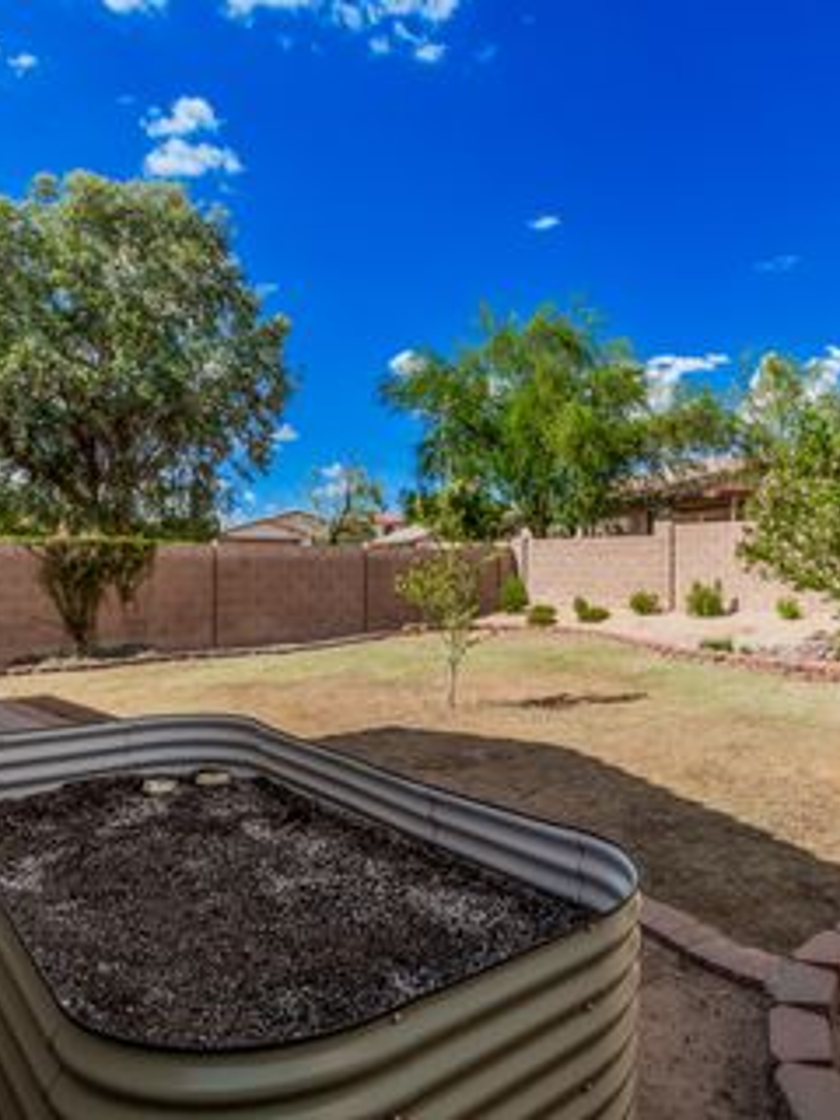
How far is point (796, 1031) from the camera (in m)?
2.466
